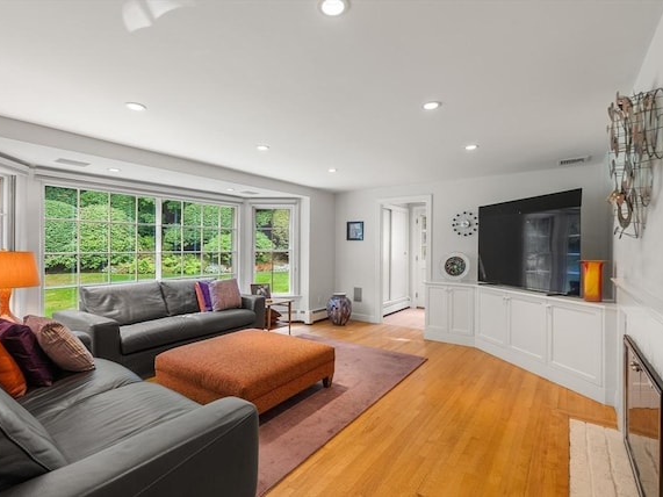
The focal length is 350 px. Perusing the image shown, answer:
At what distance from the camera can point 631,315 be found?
2.09 meters

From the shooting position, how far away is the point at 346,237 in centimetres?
627

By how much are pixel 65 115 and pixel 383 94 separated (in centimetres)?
234

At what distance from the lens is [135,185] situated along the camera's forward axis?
4.40 metres

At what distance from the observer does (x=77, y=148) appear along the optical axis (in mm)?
2979

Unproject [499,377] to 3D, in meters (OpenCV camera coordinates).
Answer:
(1.68, 1.30, 3.59)

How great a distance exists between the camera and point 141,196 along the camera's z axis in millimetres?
4536

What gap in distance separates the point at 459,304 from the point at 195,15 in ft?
14.5

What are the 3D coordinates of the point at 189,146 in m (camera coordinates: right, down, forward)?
(-1.39, -0.99, 3.37)

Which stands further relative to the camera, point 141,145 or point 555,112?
point 141,145

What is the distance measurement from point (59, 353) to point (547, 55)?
3.21 m

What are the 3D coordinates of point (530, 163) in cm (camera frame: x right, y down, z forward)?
(226, -97, 409)

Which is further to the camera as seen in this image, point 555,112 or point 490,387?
point 490,387

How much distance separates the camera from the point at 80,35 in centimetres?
157

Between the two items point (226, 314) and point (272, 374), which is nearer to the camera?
point (272, 374)

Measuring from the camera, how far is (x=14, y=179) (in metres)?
3.37

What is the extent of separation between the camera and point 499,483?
1.98m

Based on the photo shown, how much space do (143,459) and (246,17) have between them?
1719mm

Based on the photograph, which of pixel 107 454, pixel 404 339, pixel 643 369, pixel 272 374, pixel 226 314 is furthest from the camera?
pixel 404 339

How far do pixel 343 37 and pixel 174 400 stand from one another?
2026mm

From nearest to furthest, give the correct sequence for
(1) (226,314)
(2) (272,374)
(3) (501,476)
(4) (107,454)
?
(4) (107,454) → (3) (501,476) → (2) (272,374) → (1) (226,314)

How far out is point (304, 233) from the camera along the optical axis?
19.2 ft

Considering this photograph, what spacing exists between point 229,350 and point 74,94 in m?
2.14
